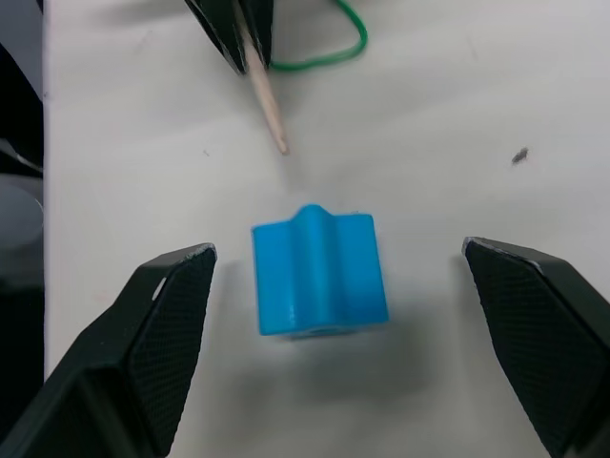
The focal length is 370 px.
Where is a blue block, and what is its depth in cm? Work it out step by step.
Location: (316, 260)
Endpoints: (256, 273), (380, 264)
Apparent size = √((380 − 256)² + (273 − 264)²) = 124 px
Physical size ≈ 3.2 cm
Distance = focal length × physical size ÷ apparent size = 370 × 3.2 ÷ 124 = 9.5 cm
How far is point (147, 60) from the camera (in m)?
0.158
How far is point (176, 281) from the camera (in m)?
0.074
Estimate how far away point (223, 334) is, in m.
0.109
